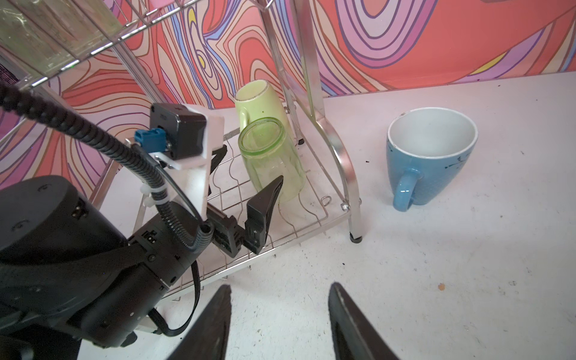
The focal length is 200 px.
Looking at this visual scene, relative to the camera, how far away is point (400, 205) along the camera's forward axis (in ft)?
0.73

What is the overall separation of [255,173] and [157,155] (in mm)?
126

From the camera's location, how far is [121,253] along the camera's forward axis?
14.3 cm

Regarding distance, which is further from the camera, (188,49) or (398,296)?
(188,49)

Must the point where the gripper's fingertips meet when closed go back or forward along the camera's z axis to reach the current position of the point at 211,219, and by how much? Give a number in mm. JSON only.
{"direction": "forward", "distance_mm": 91}

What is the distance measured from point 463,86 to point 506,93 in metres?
0.06

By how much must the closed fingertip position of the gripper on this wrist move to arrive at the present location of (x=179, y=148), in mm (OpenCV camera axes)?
(-66, -71, 46)

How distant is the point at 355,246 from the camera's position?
27.6 centimetres

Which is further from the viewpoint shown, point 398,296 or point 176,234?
point 398,296

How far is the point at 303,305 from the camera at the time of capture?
25.3 cm

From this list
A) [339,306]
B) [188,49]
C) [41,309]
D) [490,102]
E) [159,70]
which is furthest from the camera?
[159,70]

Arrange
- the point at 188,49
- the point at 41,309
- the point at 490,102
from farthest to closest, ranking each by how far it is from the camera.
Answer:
the point at 188,49 → the point at 490,102 → the point at 41,309

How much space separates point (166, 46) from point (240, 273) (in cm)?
66.3

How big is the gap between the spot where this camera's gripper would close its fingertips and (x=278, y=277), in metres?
0.20

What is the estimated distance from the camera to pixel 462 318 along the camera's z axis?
202mm

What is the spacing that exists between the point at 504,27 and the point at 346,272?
0.49 metres

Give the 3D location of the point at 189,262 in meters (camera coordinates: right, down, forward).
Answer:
(-0.082, 0.073, 0.189)

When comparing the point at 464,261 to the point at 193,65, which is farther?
the point at 193,65

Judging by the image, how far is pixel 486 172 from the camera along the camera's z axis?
0.28 metres

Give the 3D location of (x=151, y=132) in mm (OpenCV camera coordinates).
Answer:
(-84, -30, 135)

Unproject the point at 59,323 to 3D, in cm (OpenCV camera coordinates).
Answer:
(-13.4, 8.4, 12.4)

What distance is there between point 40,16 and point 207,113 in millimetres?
128

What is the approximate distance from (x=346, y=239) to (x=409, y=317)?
4.01 inches

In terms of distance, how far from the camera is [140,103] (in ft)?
2.40

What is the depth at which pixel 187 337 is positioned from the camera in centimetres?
6.4

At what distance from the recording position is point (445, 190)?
28.5 cm

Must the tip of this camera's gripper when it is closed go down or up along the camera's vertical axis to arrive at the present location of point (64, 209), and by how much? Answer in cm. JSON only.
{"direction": "up", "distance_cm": 3.5}
